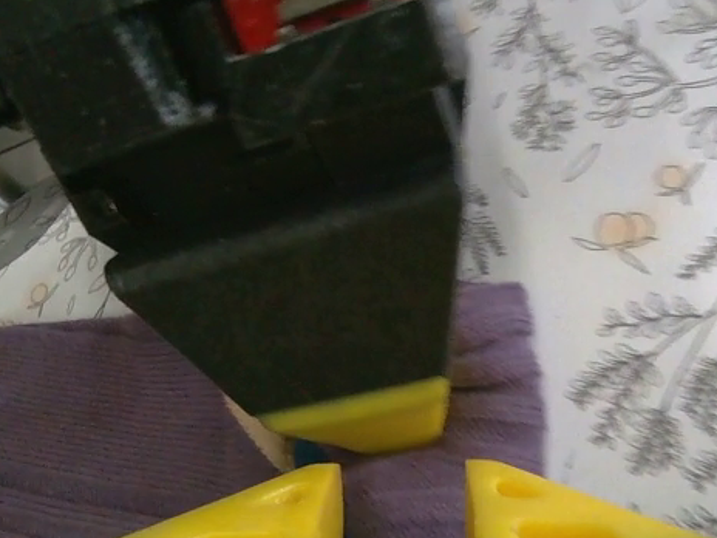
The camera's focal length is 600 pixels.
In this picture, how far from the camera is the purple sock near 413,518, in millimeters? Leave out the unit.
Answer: 121
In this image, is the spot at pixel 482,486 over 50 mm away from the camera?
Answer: Yes
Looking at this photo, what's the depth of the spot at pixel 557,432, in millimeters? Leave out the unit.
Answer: 140
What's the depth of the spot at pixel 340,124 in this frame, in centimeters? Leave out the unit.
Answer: 8.4
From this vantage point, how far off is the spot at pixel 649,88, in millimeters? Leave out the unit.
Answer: 163
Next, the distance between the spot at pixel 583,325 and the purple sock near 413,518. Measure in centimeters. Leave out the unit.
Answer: 6.3
